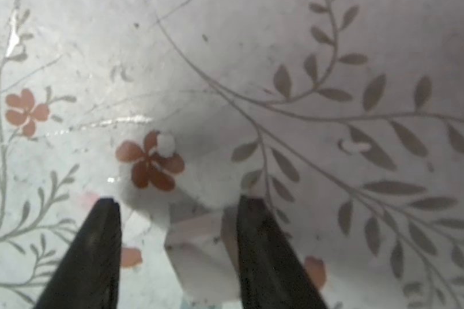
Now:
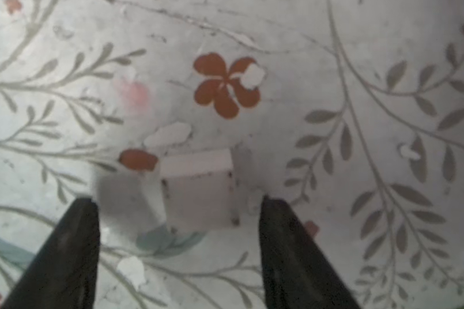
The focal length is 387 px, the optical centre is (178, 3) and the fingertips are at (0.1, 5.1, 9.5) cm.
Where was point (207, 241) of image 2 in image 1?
out of view
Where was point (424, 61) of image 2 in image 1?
[300, 56]
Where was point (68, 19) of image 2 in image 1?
[18, 167]
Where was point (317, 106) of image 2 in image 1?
[236, 144]
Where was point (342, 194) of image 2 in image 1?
[319, 216]
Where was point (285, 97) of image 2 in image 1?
[202, 149]
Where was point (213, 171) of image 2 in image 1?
[191, 241]
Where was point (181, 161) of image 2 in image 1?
[158, 243]
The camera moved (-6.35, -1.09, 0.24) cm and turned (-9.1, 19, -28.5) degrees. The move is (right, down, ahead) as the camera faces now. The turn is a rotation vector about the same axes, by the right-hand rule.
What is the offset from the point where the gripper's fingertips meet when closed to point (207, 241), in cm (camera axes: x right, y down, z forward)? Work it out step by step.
Match in image 1: out of view, so can't triangulate
Depth by eye ≈ 10.5 cm
Right of the camera ≈ 0.8 cm
Down from the camera ≈ 6.0 cm
Offset = (right, down, depth) - fingertips = (0.8, 6.0, 10.5) - (0.1, 5.1, 9.5) = (0.7, 0.9, 1.0) cm
Would closing now pinch that exact spot? maybe
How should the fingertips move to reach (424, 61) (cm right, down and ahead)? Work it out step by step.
Match in image 1: (300, 56)
Lens distortion: small
Corrected for the turn = (300, 56) rotated by (9.1, -19, 28.5) degrees = (149, 14)
Shift in x = 149 - 424 = -275 px
Pixels from centre = 149 - 178 = -29 px
Depth = (focal length · move right - pixels from centre · move ahead) / shift = (387 · (-6.35) - (-29) · 0.24) / (-275) = (-2457.45 - (-6.96)) / (-275) = -2450.49 / (-275) = 8.9 cm
Right of the camera = (x - centre x) · depth / focal length = (424 - 178) · 8.9 / 387 = 5.7 cm
Down from the camera = (y - centre y) · depth / focal length = (61 - 3) · 8.9 / 387 = 1.3 cm
Offset = (right, down, depth) - fingertips = (5.7, 1.3, 8.9) - (0.1, 5.1, 9.5) = (5.6, -3.8, -0.6) cm
Would closing now pinch that exact spot? no
